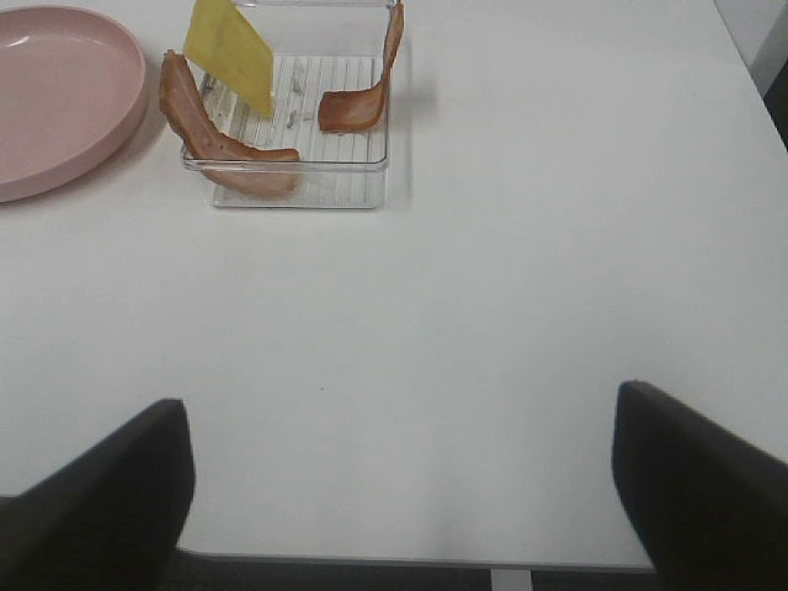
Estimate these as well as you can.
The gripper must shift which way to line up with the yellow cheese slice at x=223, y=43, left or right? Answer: I'd say left.
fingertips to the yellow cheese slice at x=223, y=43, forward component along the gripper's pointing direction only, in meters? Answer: 0.38 m more.
